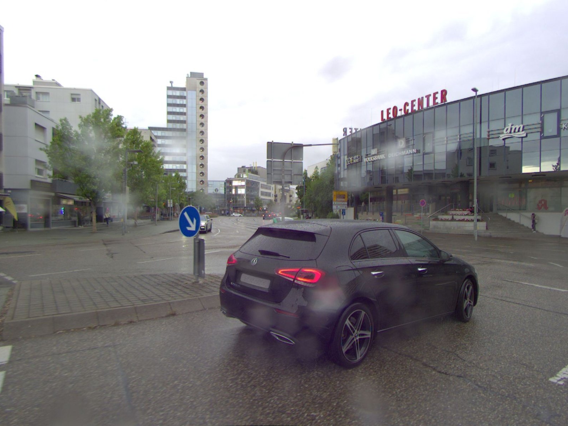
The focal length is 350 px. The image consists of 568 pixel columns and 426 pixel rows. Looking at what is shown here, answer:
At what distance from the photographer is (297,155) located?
70.7 feet

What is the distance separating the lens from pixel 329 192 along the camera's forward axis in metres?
62.9

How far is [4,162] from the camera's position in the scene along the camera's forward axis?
25.1m

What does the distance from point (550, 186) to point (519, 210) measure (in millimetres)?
3070

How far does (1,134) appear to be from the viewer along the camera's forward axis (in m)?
25.0

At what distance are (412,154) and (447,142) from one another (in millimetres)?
4203

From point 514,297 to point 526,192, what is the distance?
32590mm

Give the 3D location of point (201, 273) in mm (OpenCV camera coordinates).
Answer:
(-1587, 1103, 6580)

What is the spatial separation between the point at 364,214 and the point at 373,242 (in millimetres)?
47235

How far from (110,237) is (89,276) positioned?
45.1 feet

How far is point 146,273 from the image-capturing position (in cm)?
631

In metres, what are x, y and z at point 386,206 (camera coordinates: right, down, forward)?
(12.78, -0.84, 44.54)

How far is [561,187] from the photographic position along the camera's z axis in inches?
1266

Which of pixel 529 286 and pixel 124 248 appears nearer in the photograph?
pixel 529 286

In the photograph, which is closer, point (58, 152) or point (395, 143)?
point (58, 152)

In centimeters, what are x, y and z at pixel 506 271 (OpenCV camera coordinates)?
(633, 162, 1034)

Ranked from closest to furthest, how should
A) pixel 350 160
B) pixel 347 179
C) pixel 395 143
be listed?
pixel 395 143
pixel 350 160
pixel 347 179

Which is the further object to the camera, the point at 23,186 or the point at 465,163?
the point at 465,163

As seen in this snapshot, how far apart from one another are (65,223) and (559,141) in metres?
43.1

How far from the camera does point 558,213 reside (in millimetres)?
29126

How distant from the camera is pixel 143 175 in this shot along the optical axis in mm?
39286

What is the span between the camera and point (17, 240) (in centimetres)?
1651

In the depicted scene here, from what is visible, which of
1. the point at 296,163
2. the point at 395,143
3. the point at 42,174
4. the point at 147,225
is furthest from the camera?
the point at 395,143
